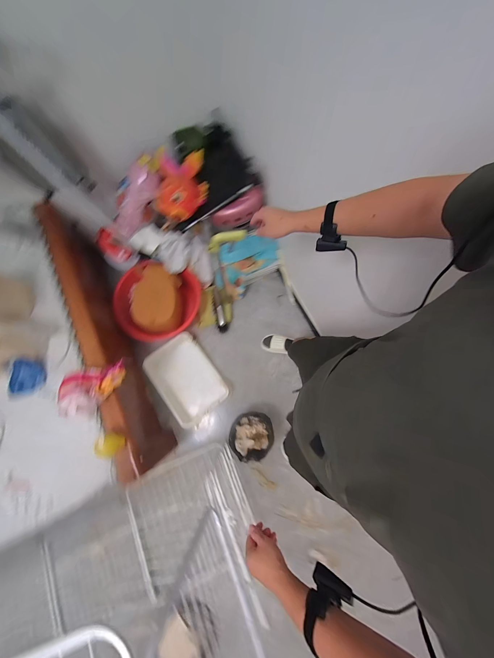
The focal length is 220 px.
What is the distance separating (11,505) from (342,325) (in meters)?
1.588

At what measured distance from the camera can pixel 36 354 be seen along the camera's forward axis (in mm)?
1011

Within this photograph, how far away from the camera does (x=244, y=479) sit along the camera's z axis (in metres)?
1.344

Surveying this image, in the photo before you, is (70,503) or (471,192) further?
(70,503)

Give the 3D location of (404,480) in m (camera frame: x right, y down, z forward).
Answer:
(0.145, 0.140, 0.207)

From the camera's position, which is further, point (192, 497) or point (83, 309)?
point (192, 497)

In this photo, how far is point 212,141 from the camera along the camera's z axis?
1.414 metres

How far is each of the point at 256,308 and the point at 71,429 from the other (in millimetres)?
1187

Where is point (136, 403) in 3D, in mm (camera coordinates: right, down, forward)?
(-624, 419, 1270)

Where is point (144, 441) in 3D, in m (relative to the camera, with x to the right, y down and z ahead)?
(-0.562, 0.620, 1.234)

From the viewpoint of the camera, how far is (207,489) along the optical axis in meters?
0.899

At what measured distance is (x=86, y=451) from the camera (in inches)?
36.41

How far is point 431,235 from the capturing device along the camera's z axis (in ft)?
1.297

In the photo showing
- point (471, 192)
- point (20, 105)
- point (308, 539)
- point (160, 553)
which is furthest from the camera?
point (308, 539)

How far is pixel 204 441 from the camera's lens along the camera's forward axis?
1380 millimetres

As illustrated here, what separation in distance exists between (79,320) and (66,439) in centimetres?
55.5

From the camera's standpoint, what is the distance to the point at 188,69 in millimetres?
1039

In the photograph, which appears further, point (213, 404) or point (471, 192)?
point (213, 404)

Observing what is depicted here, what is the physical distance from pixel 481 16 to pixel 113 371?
1.226 meters

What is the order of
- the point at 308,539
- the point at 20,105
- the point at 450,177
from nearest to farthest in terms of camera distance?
1. the point at 450,177
2. the point at 20,105
3. the point at 308,539

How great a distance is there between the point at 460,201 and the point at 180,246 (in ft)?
4.476

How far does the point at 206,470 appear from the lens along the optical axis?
4.526 feet

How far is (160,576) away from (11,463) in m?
0.928
